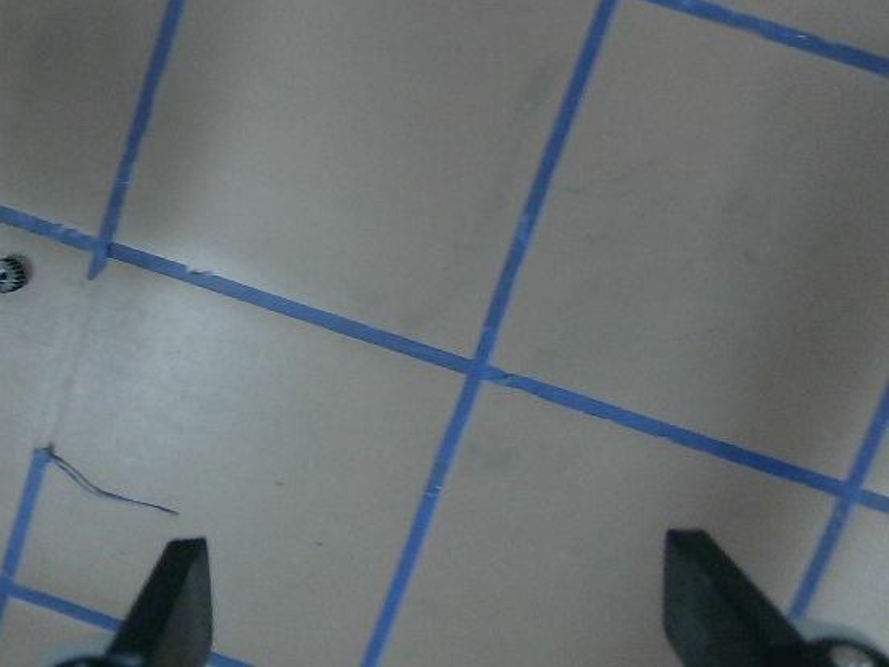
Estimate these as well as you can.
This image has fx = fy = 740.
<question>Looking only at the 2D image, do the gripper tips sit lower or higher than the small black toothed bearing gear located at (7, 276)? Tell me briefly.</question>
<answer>In the 2D image, the gripper tips appear lower than the small black toothed bearing gear located at (7, 276).</answer>
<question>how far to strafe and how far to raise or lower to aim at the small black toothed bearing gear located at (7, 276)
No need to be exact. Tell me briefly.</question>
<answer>Shift it 25 centimetres to the left and 3 centimetres up.</answer>
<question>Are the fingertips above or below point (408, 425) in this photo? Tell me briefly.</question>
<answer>The fingertips appear below point (408, 425) in the photo.</answer>
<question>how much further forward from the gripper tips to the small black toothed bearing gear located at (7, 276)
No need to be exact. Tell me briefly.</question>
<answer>Roughly 31 centimetres ahead of the tips.</answer>
